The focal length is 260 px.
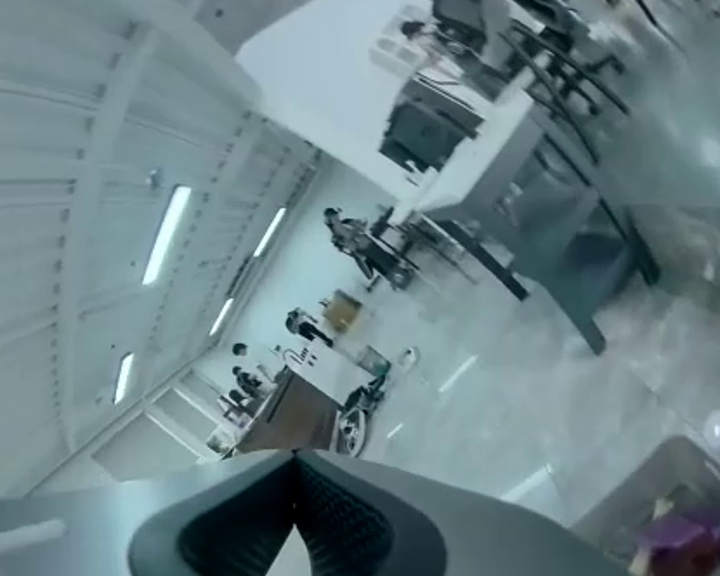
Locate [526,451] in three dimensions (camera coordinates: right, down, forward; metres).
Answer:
(0.643, 0.569, 0.814)

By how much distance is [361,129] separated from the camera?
114.35 inches

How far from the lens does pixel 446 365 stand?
5.546 feet

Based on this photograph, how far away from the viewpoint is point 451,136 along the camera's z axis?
6.976ft

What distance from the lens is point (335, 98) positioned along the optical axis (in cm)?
288.9

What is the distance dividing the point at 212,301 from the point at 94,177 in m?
4.042

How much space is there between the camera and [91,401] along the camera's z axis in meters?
2.412

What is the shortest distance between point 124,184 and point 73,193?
52.1 centimetres

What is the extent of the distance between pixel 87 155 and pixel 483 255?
263.0 cm

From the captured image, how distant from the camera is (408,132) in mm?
2309

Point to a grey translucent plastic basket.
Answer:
(627,483)

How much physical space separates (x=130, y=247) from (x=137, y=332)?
5.642 ft

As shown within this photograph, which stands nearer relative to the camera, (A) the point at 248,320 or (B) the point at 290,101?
(B) the point at 290,101

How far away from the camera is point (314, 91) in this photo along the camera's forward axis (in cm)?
286.2

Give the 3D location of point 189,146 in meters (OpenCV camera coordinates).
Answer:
(-1.673, -1.543, 2.218)

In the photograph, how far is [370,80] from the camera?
2.940 meters

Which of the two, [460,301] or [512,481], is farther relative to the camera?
[460,301]

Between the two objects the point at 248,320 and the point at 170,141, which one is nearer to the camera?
the point at 170,141
